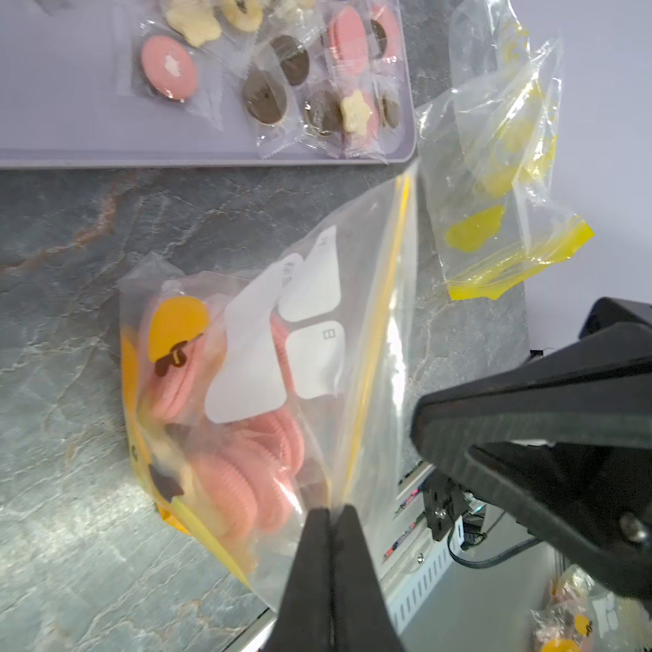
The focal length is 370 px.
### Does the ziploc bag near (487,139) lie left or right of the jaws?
Right

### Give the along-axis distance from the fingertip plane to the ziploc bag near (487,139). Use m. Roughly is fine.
Approx. 0.33 metres

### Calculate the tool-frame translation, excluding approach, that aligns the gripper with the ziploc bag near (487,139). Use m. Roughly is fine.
Right: 0.16 metres, up: 0.07 metres

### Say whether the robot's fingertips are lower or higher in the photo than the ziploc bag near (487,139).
Lower

